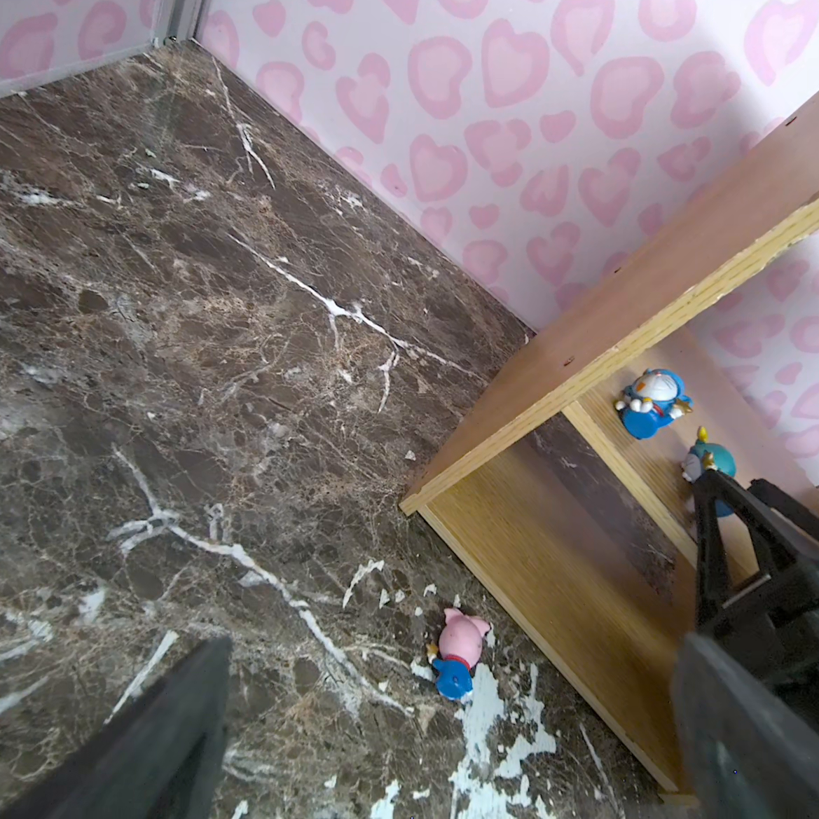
(1) Seen from the wrist camera, if the arm fetches the teal-headed blue toy near (706, 455) and brings it back to the gripper's starting point, is the trip back a move to the left?
Options: yes | no
Solution: yes
(2) Does dragging the teal-headed blue toy near (706, 455) leftward take it away from the middle of the image?
Options: yes | no
Solution: no
